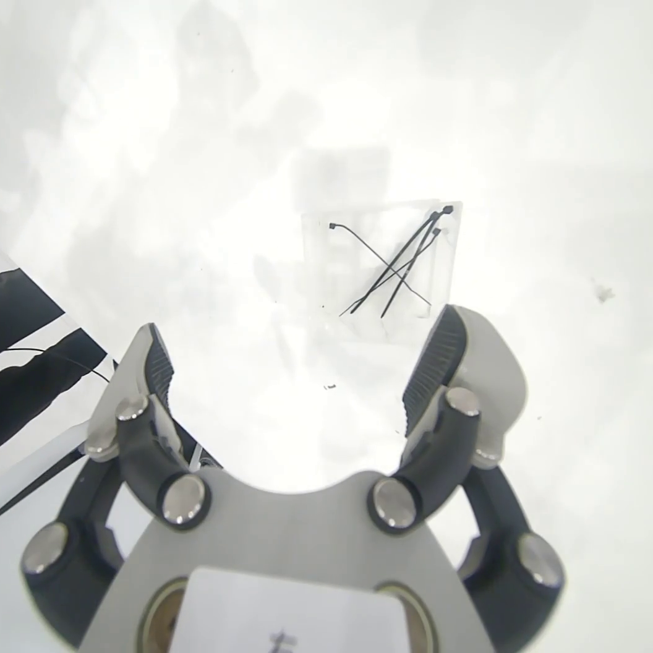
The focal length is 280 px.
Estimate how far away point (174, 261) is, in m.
0.264
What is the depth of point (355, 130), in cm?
18.5
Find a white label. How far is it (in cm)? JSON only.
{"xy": [230, 611], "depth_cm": 4.2}
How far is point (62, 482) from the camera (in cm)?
31.9
